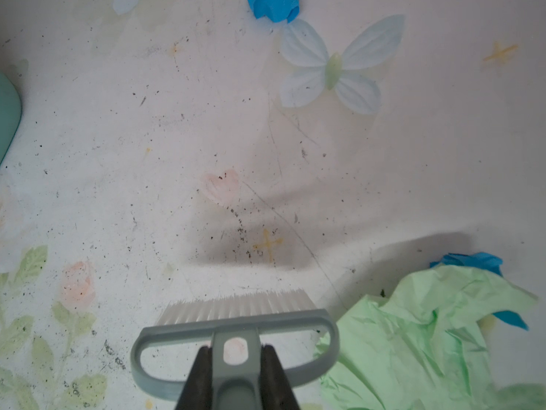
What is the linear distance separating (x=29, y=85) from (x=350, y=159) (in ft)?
1.208

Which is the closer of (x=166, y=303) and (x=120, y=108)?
(x=166, y=303)

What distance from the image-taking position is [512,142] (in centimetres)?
21.9

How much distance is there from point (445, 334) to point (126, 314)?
0.257 meters

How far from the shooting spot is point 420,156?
0.221 metres

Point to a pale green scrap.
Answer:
(427, 349)

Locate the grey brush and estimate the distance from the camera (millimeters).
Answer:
(235, 317), 101 millimeters

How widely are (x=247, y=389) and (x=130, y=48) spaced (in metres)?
0.319

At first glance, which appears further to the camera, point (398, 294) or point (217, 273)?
point (217, 273)

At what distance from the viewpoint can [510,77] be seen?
8.90 inches

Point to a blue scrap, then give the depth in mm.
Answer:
(472, 260), 189 mm

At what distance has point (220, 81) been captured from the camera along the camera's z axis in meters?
0.244

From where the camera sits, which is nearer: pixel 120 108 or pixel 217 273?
pixel 217 273

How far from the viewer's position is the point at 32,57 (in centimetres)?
26.7

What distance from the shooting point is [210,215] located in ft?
0.735

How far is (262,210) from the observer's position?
0.222 m

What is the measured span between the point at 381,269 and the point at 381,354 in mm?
58

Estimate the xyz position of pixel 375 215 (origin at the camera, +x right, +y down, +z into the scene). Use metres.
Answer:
(0.081, 0.009, 0.216)

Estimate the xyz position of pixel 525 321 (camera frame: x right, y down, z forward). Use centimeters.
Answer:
(17.9, 7.9, 20.4)

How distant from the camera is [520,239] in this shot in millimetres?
209
